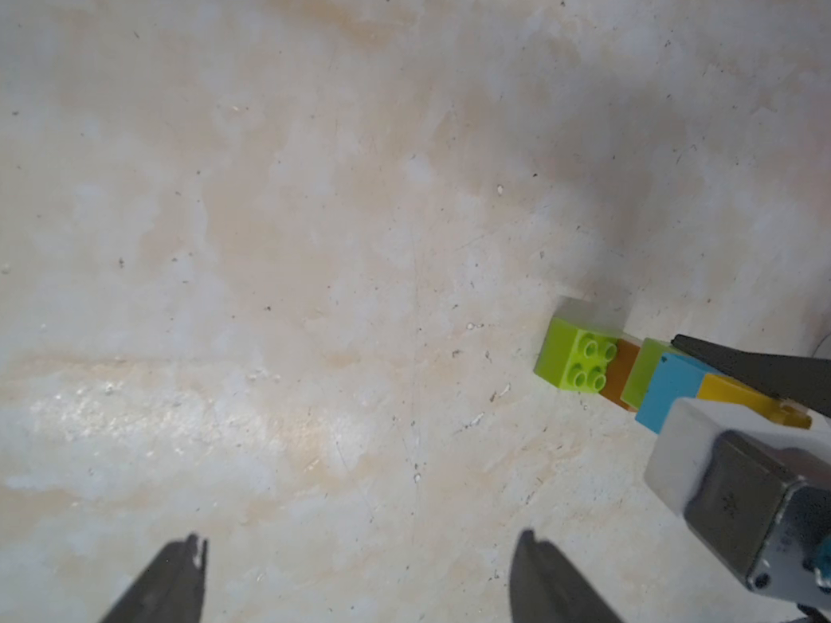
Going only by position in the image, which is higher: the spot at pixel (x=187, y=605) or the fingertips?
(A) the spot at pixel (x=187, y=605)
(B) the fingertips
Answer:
B
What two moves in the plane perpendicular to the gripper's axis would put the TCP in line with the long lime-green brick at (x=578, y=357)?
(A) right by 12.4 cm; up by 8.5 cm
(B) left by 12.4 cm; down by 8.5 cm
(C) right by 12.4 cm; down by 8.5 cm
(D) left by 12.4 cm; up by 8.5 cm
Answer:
C
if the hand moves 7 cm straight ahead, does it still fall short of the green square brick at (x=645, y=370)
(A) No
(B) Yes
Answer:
B
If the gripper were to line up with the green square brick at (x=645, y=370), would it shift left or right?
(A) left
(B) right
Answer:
B
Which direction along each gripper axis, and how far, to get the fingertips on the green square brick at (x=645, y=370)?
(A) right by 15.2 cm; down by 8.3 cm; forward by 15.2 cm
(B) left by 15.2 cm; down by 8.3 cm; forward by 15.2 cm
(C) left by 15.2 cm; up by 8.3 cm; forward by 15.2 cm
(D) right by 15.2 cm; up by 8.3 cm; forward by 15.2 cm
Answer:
A
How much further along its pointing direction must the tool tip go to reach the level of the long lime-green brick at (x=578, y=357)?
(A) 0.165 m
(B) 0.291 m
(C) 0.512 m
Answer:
A
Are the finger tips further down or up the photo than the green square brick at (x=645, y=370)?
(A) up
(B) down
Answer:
B
